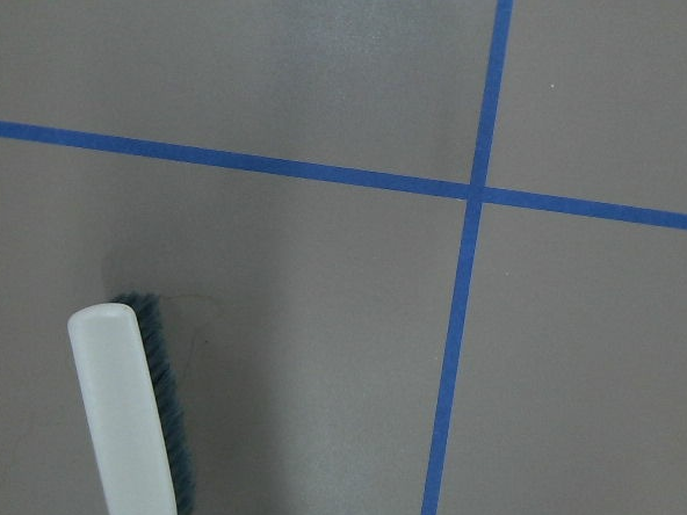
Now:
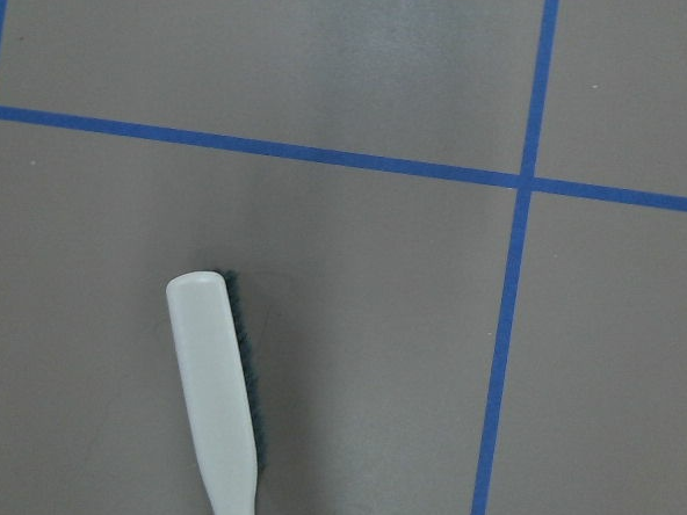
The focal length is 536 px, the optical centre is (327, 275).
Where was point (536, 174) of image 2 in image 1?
[487, 184]
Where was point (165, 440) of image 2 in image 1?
[80, 481]
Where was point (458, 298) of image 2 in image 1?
[404, 321]
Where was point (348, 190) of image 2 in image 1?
[281, 202]
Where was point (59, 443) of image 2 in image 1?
out of view
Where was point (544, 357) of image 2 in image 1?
[495, 383]
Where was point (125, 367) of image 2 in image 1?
[32, 402]
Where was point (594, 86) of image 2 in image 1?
[552, 86]
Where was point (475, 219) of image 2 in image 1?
[421, 234]
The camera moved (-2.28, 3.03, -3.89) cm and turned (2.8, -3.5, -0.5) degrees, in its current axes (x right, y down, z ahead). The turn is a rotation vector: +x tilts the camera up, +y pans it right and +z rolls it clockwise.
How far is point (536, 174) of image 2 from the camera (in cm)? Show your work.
Match in image 1: (487, 184)
Lens distortion: small
With the camera's turn undone = (487, 184) rotated by (-2.8, 3.5, 0.5) degrees = (523, 211)
Shift in y = 211 − 174 = 37 px
Pixels from centre = 211 − 275 = -64 px
Depth = (focal length × move down − pixels from centre × move ahead) / shift = (536 × 3.03 − (-64) × (-3.89)) / 37 = (1624.08 − 248.96) / 37 = 1375.12 / 37 = 37.2 cm
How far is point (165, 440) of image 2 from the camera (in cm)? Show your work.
Match in image 1: (80, 481)
Lens distortion: small
With the camera's turn undone = (80, 481) rotated by (-2.8, 3.5, 0.5) degrees = (112, 504)
Shift in y = 504 − 440 = 64 px
Pixels from centre = 504 − 275 = 229 px
Depth = (focal length × move down − pixels from centre × move ahead) / shift = (536 × 3.03 − 229 × (-3.89)) / 64 = (1624.08 − (-890.81)) / 64 = 2514.89 / 64 = 39.3 cm
